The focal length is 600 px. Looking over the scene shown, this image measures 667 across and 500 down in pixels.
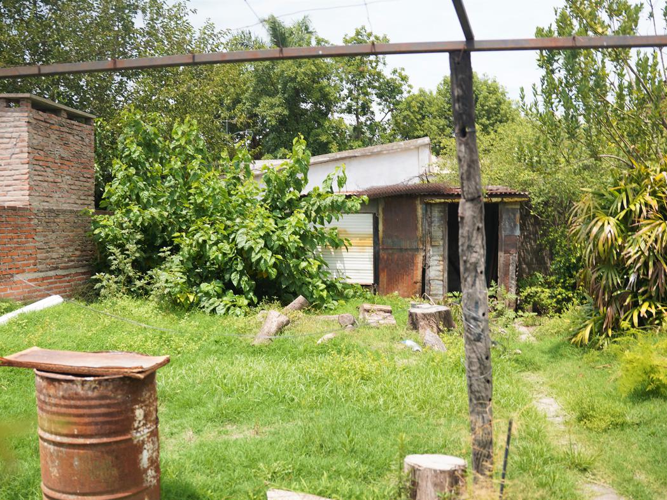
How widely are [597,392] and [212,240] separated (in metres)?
6.35

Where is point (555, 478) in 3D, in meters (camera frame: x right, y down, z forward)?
(1.53, 1.57, 4.14)

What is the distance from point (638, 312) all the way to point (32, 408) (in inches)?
270

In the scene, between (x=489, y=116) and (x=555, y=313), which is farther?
(x=489, y=116)

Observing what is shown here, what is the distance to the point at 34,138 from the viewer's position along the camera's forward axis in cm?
970

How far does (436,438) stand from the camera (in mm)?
4704

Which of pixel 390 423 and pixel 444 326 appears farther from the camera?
pixel 444 326

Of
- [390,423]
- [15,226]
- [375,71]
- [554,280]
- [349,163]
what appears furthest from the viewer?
[375,71]

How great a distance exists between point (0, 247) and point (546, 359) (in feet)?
25.8

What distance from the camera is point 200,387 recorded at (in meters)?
5.89

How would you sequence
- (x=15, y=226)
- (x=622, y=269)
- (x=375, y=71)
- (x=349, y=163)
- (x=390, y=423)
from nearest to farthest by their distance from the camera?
(x=390, y=423), (x=622, y=269), (x=15, y=226), (x=349, y=163), (x=375, y=71)

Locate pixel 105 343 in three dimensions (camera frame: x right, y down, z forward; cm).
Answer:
(-273, 113, 718)

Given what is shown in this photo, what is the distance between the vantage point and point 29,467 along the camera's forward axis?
425 cm

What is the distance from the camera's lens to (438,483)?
349cm

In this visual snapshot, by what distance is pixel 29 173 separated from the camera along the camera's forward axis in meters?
9.58

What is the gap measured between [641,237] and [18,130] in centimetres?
922

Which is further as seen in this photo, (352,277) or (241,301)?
(352,277)

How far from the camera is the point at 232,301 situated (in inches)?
386

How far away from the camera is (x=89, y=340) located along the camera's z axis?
7308mm

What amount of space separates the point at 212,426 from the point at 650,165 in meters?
6.54

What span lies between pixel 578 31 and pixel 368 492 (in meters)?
7.97

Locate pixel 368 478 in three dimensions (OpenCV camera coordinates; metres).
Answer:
(0.24, 1.59, 4.17)

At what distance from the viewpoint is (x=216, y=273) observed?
1047cm
